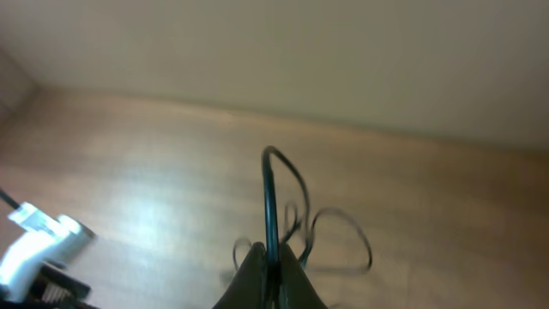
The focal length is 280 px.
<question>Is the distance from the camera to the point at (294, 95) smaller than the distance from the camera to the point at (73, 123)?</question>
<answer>Yes.</answer>
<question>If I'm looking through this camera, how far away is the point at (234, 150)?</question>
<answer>0.677 m.</answer>
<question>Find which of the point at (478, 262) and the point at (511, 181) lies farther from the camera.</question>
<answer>The point at (511, 181).</answer>
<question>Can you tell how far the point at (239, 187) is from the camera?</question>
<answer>0.622 m.</answer>
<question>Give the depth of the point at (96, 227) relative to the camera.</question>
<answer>0.597 m.</answer>
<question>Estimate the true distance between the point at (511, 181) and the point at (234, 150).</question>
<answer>0.604 m.</answer>
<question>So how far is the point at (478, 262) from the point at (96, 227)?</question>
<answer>0.761 m.</answer>
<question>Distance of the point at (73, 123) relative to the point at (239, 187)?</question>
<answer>0.535 m.</answer>
